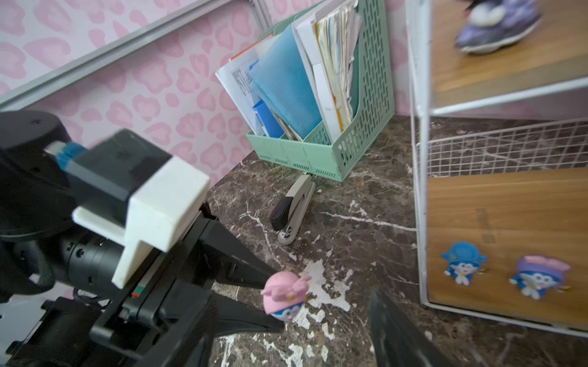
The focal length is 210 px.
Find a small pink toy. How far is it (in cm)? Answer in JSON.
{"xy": [284, 291], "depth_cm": 12.8}
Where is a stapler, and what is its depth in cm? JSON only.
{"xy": [286, 216], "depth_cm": 37.9}
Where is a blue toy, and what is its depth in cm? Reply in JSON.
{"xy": [464, 257], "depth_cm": 21.7}
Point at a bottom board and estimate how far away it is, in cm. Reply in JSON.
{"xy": [519, 214], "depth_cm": 26.1}
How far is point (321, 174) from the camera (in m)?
0.479
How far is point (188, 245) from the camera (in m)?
0.149
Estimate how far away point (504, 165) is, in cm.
32.6
